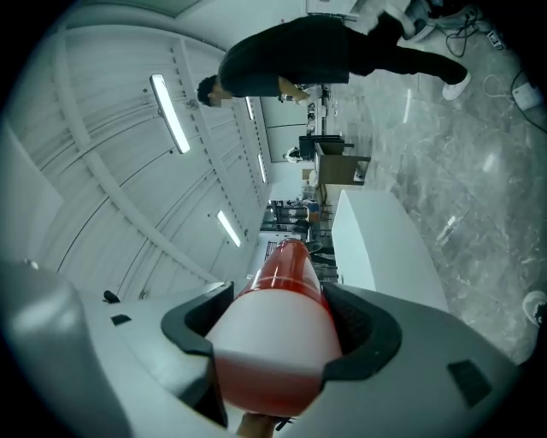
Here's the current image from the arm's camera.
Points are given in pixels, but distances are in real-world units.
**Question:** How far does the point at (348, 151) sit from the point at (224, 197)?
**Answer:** ~3.00m

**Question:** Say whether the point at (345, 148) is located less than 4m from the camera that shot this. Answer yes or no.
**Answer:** Yes

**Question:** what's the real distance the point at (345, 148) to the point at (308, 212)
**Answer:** I'd say 2.52m.

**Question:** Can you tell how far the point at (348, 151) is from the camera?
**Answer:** Around 2.30m.

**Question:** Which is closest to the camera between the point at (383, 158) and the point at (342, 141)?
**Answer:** The point at (383, 158) is nearer.

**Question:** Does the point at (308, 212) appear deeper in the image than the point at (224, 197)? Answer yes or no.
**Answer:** Yes

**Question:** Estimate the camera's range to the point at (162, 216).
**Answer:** The camera is 1.51m from the point at (162, 216).

